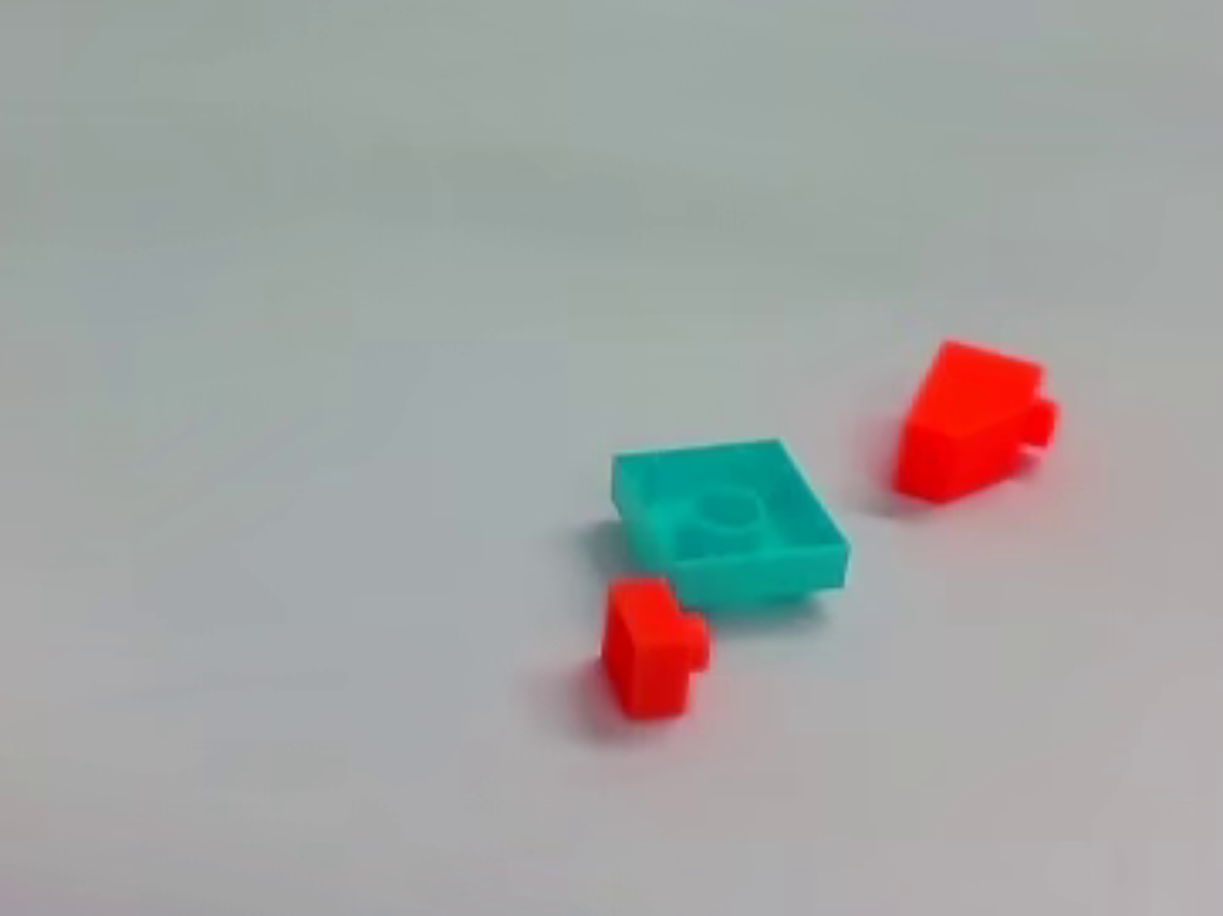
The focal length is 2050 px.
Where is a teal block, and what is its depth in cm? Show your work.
Position in the image: (724, 518)
Opposite edges: (630, 537), (829, 516)
Size in pixels = sqrt((829 - 630)**2 + (537 - 516)**2) = 200 px
Real size ~ 3.4 cm
Distance from the camera = focal length * real size / size in pixels = 2050 * 3.4 / 200 = 34.9 cm
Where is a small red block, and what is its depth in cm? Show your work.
Position in the image: (657, 643)
Opposite edges: (657, 579), (657, 718)
Size in pixels = 718 - 579 = 139 px
Real size ~ 2.1 cm
Distance from the camera = focal length * real size / size in pixels = 2050 * 2.1 / 139 = 31.0 cm
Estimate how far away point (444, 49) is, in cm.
54.8
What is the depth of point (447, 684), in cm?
32.9
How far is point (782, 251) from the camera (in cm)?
45.5
